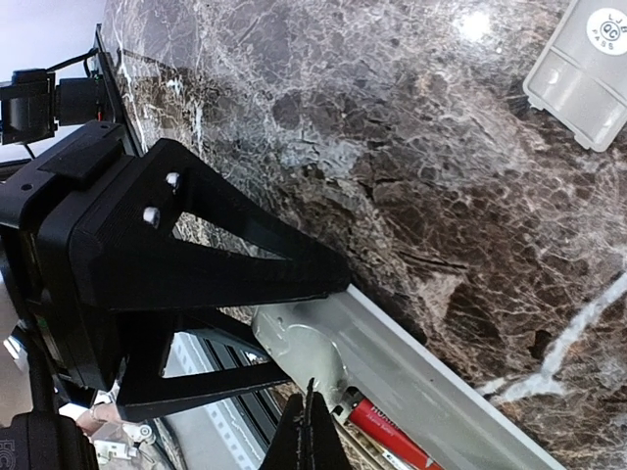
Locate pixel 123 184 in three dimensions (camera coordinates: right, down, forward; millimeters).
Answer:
(-47, -13, 78)

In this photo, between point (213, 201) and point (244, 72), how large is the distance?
68mm

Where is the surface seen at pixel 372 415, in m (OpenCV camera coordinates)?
(0.019, 0.051, 0.085)

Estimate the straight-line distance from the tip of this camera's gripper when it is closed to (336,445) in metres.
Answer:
0.03

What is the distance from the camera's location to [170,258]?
0.238ft

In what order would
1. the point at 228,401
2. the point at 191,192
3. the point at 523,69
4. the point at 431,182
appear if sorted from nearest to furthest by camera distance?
the point at 523,69, the point at 431,182, the point at 191,192, the point at 228,401

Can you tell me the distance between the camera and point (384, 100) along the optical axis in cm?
9.1

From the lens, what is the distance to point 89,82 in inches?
12.88

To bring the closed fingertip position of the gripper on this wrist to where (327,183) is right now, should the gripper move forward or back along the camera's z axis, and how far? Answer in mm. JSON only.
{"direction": "forward", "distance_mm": 21}

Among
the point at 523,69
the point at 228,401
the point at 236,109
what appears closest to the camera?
the point at 523,69

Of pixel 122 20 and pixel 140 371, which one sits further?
pixel 122 20

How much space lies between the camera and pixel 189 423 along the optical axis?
323mm

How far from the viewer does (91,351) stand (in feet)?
0.26

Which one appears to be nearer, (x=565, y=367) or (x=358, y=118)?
(x=565, y=367)

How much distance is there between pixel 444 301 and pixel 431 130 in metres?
0.05

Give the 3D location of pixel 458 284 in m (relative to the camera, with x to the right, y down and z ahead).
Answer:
(0.042, 0.013, 0.085)

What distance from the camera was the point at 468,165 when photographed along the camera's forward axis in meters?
0.08

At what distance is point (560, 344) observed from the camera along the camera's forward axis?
6.4 centimetres

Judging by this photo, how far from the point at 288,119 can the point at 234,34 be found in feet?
0.20

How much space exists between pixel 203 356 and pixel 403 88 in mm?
223

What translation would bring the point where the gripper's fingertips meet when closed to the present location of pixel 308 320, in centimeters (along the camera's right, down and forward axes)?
(0.1, -2.5, 1.1)

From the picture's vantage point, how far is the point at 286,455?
0.06 metres

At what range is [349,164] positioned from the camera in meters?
0.11

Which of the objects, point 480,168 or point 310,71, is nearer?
point 480,168

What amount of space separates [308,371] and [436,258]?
56 mm

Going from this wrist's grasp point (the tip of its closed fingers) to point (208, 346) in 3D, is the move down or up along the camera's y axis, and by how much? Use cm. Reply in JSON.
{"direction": "down", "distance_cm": 2.8}

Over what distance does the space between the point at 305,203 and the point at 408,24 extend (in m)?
0.07
